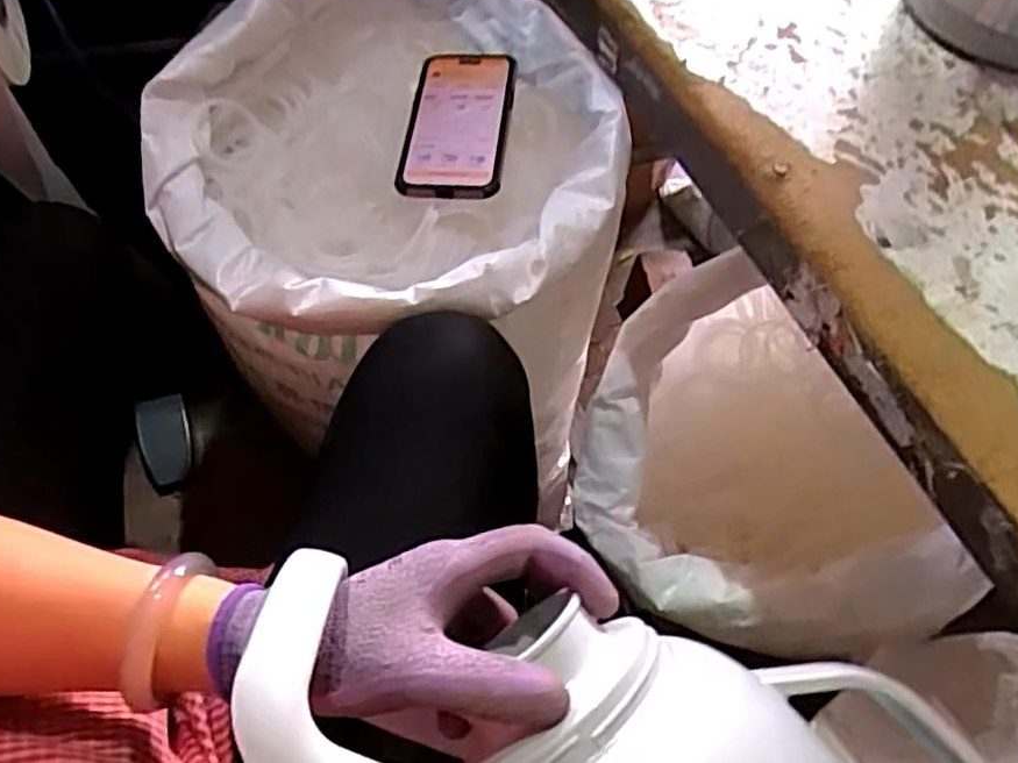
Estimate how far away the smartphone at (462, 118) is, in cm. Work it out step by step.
Edges: (454, 54), (454, 199)
Physical span across the line of sight: about 11.7 cm
Span in the image = 199 - 54 = 145 px
Focal length: about 780 px
Distance from the camera = focal length * physical span / span in the image = 780 * 11.7 / 145 = 62.9 cm
